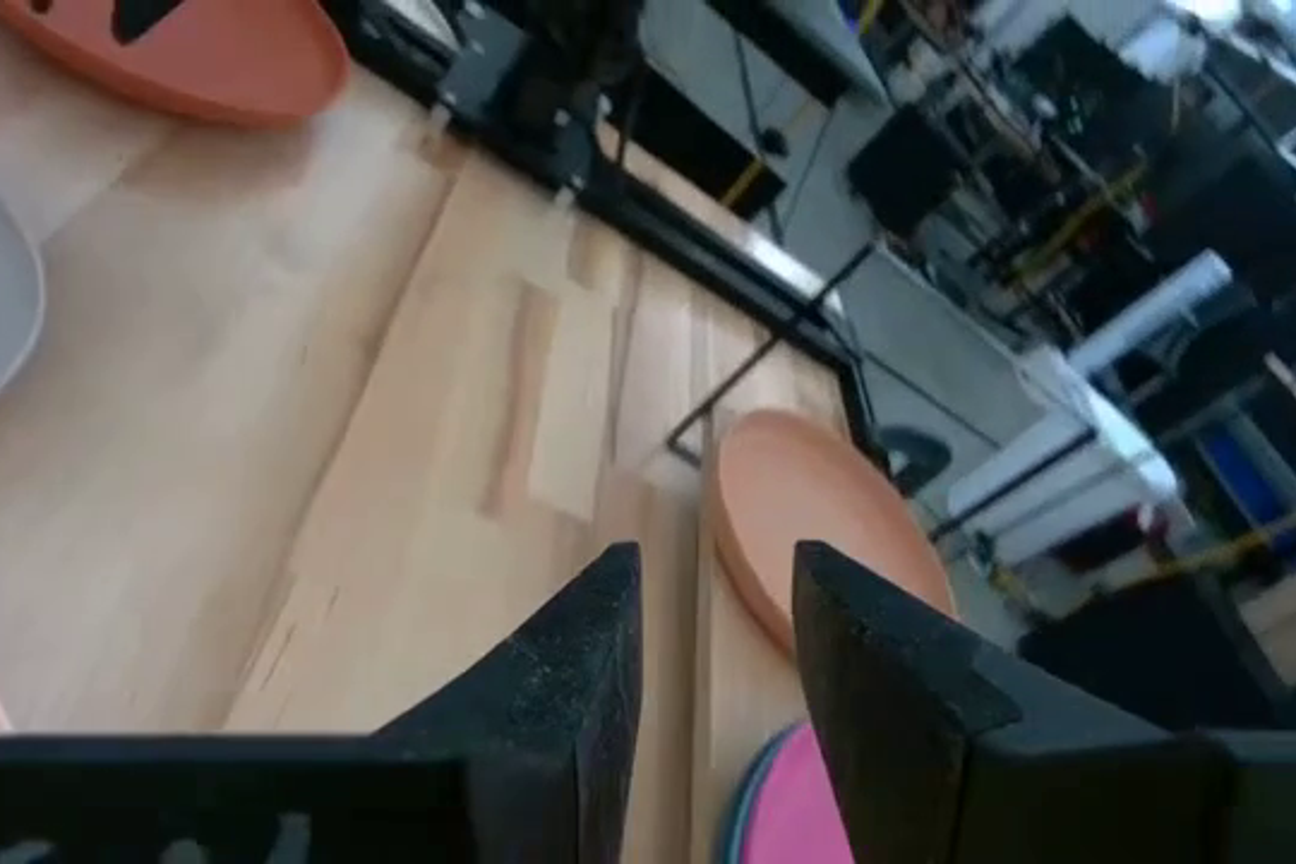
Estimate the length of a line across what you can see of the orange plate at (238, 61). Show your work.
Physical span ≈ 16.1 cm
Edge pixels: (63, 63), (346, 63)
Span in the image = 346 - 63 = 283 px
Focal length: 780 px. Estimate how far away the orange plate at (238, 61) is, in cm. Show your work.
Distance = focal length * physical span / span in the image = 780 * 16.1 / 283 = 44.4 cm
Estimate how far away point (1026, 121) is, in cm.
401.8
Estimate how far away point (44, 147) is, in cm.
34.3
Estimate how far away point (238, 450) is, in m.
0.32
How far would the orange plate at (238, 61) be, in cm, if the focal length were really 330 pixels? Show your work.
Distance = focal length * physical span / span in the image = 330 * 16.1 / 283 = 18.8 cm
